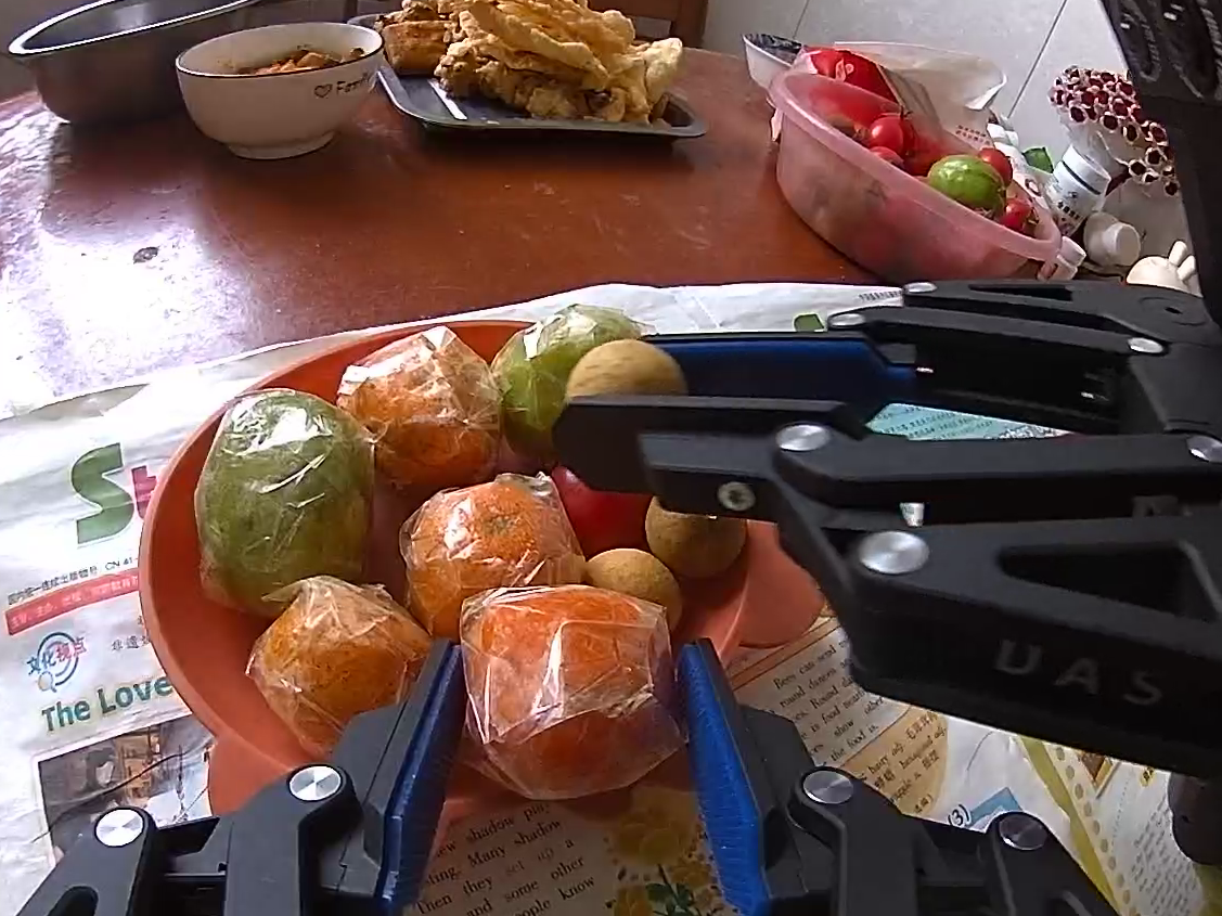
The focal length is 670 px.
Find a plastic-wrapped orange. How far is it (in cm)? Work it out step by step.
Location: (569, 671)
Edge pixels: (468, 698), (672, 684)
Apparent size = √((672 - 468)² + (698 - 684)²) = 204 px
Real size ≈ 3.4 cm
Distance = focal length · real size / apparent size = 670 · 3.4 / 204 = 11.2 cm
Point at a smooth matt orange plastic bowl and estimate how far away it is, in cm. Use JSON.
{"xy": [762, 603], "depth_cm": 15.8}
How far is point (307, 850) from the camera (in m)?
0.067
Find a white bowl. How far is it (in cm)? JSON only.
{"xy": [274, 114], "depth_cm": 26.2}
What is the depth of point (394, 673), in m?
0.118
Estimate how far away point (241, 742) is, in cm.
11.2
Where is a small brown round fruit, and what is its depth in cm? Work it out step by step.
Location: (696, 544)
Edge pixels: (646, 532), (739, 555)
Apparent size = √((739 - 646)² + (555 - 532)²) = 96 px
Real size ≈ 2.4 cm
Distance = focal length · real size / apparent size = 670 · 2.4 / 96 = 16.8 cm
